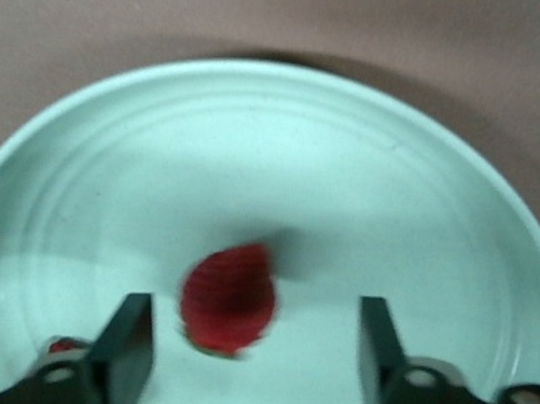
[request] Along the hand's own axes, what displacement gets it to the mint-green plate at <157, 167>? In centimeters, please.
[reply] left 3.3 cm, up 4.8 cm and forward 2.5 cm
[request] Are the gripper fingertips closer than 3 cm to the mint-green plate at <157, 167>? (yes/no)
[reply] no
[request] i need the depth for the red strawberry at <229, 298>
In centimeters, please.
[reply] 17.2 cm
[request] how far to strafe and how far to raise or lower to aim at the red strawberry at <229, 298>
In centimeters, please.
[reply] left 0.8 cm and up 1.0 cm
